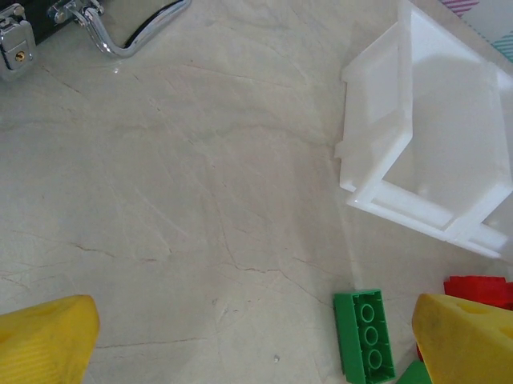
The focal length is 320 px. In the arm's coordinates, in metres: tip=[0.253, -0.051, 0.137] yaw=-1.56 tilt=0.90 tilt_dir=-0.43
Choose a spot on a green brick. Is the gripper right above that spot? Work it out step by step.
Green brick: at (364, 343)
Spot straight below the gripper: (162, 307)
Error right in the image ≈ 0.143 m
Error up in the image ≈ -0.028 m
Image right, in the arm's axes = (cos(yaw), sin(yaw)) = (cos(-1.56), sin(-1.56)) = (0.011, -1.000)
Image up, in the arm's axes = (-sin(yaw), cos(yaw)) = (1.000, 0.011)
Move = error right × image right + error up × image up = 0.143 × (0.011, -1.000) + (-0.028) × (1.000, 0.011) = (-0.026, -0.143) m
New position = tip + move = (0.253, -0.051) + (-0.026, -0.143) = (0.227, -0.194) m
Length of the move = √((-0.026)² + (-0.143)²) = 0.145 m
Lined up (within 0.02 m)? 0.145 ≥ 0.02, so no
